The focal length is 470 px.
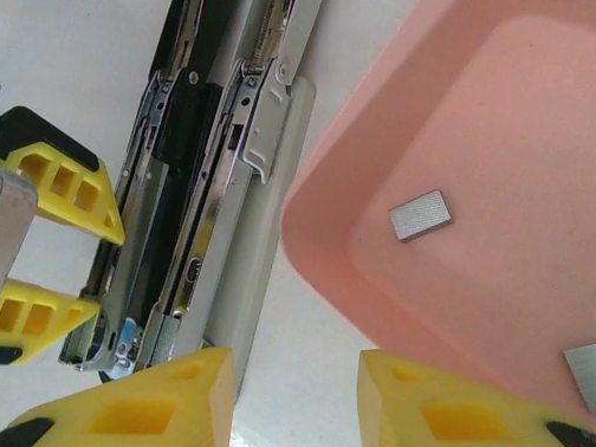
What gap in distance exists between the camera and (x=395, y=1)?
197mm

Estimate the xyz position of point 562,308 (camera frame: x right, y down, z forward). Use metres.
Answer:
(0.081, 0.026, 0.144)

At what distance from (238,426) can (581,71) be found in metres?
0.181

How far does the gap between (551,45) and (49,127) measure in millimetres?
179

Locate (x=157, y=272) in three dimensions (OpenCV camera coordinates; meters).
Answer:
(-0.061, 0.021, 0.201)

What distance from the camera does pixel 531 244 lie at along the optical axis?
0.152 metres

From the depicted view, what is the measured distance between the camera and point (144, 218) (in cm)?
20.0

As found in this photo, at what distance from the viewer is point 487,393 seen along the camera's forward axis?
73 millimetres

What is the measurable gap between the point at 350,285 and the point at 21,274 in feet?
0.699

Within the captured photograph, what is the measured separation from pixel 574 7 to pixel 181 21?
16.7 centimetres

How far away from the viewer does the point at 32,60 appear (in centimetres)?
32.3

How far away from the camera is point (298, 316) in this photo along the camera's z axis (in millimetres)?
186

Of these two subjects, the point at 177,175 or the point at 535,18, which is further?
the point at 177,175

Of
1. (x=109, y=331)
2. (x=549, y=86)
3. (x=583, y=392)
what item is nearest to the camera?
(x=583, y=392)

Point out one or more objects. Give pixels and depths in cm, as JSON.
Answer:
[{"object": "stapler", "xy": [221, 147], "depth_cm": 18.8}, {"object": "pink tray", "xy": [326, 193], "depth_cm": 15.9}]

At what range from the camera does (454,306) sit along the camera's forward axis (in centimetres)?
15.9

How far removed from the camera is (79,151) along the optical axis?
0.557ft

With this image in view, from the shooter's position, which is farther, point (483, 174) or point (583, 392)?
point (483, 174)
